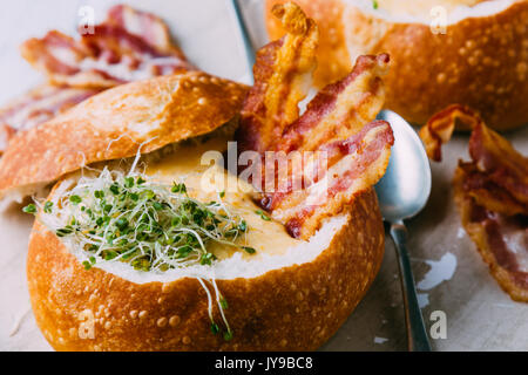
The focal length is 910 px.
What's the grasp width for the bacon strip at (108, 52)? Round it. 4 cm
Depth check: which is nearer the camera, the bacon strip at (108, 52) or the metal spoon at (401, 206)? the metal spoon
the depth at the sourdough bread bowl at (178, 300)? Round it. 33 cm
